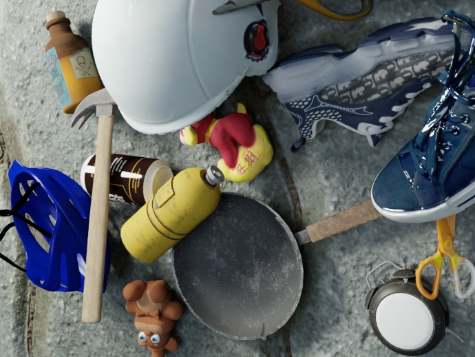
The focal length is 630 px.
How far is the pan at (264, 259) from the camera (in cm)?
83.6
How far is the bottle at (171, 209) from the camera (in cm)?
85.3
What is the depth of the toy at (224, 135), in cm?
85.6
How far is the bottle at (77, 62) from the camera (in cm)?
97.8
